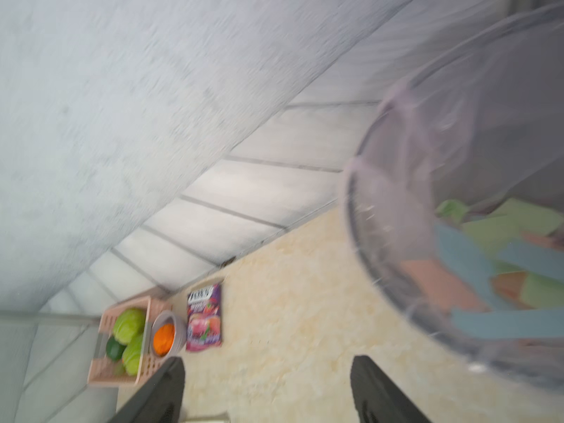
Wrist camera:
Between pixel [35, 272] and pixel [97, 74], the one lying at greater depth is pixel [35, 272].
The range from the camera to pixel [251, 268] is 59 cm.
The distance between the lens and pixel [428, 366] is 35 cm.
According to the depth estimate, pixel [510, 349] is 14 cm from the camera.
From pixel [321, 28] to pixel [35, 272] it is 77 cm.
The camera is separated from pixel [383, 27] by 32 cm.
